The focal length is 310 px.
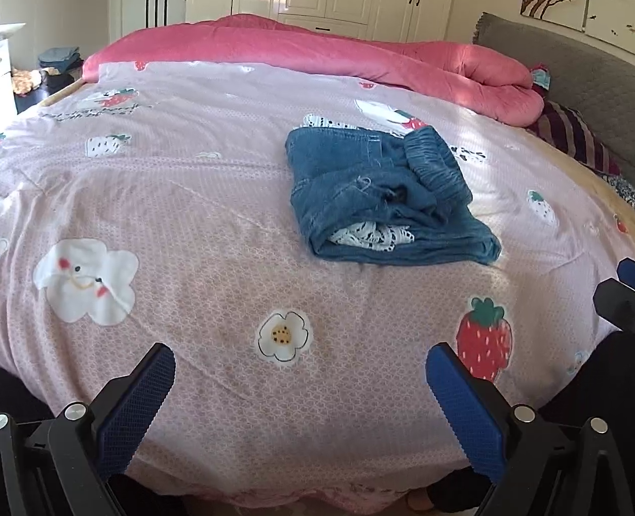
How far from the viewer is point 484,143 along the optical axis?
51.3 cm

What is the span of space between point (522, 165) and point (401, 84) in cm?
44.0

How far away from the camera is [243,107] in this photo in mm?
460

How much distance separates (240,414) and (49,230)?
0.725 ft

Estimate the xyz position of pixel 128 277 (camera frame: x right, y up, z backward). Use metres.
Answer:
(-0.132, -0.013, -0.190)

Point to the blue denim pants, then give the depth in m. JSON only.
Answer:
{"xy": [380, 198], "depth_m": 0.210}

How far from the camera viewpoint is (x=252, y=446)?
16.1cm

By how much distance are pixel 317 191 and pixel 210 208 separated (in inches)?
3.96

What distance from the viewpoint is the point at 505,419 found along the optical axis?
0.209 ft

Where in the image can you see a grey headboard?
[603,91]

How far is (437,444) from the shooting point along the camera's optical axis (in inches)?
7.74

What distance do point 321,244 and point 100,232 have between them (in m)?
0.18

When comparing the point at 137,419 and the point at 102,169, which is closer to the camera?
the point at 137,419

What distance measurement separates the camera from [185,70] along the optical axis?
60.8 cm

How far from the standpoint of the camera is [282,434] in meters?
0.16

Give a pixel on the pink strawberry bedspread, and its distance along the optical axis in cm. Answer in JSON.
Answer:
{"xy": [198, 223], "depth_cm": 23.8}

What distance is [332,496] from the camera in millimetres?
325

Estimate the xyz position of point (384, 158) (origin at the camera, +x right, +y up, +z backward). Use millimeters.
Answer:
(59, 86, -260)

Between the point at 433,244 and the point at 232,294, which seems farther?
the point at 433,244

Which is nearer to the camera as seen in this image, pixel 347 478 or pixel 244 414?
pixel 244 414
